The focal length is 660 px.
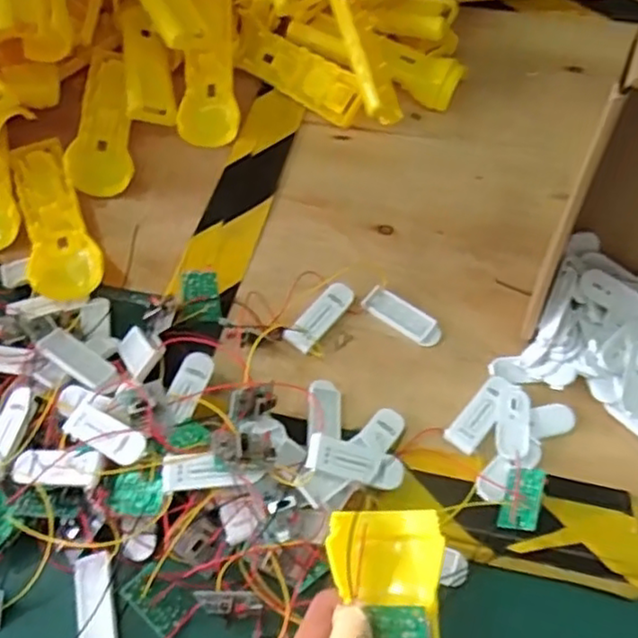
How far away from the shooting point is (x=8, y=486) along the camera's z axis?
15.63 inches

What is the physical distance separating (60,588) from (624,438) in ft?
1.15

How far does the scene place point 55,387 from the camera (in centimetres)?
41.6

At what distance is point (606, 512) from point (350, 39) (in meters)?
0.40

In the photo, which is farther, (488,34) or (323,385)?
(488,34)

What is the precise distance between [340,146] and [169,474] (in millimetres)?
307

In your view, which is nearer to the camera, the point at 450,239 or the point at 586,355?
the point at 586,355

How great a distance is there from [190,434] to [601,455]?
0.819 feet

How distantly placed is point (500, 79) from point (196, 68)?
274 millimetres

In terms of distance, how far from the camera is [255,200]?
0.52 metres

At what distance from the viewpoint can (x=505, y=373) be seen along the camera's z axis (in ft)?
1.43

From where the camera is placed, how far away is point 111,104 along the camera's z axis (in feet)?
1.85

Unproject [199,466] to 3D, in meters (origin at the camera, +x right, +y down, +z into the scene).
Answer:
(-0.069, 0.085, 0.378)

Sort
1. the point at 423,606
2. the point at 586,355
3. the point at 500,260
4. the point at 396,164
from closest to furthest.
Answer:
the point at 423,606 → the point at 586,355 → the point at 500,260 → the point at 396,164

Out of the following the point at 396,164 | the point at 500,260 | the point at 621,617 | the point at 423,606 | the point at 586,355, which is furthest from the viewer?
the point at 396,164

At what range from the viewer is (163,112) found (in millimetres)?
562

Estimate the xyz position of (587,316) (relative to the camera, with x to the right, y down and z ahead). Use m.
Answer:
(0.173, -0.001, 0.427)

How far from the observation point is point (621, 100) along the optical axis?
29.8 cm

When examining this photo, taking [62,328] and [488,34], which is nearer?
[62,328]

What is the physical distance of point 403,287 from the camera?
475mm

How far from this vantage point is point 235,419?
0.39m

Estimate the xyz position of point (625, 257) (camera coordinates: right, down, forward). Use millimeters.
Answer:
(204, -41, 438)

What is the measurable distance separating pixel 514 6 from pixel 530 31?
0.130ft
